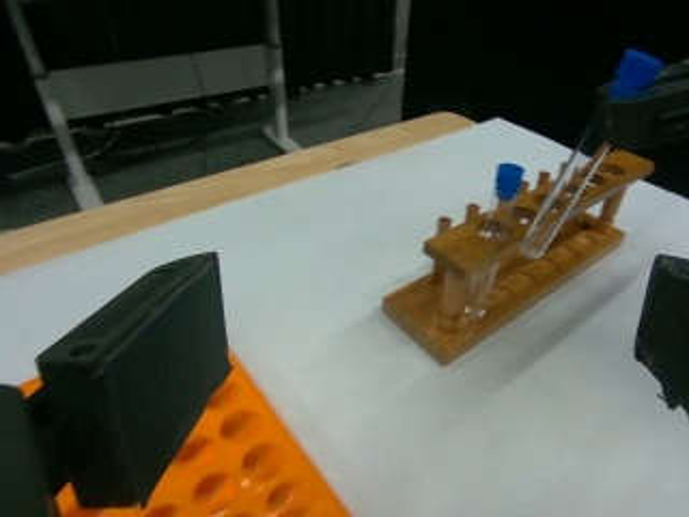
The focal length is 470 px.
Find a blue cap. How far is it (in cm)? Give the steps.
Location: (640, 67)
Endpoints: (616, 70), (647, 85)
Size in pixels = √((647 - 616)² + (85 - 70)²) = 34 px
Real size ≈ 1.4 cm
Distance = focal length × real size / size in pixels = 470 × 1.4 / 34 = 19.4 cm
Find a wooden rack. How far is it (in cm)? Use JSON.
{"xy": [423, 306], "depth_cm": 34.2}
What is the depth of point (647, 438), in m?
0.28
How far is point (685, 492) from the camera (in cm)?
25.9
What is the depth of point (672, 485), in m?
0.26
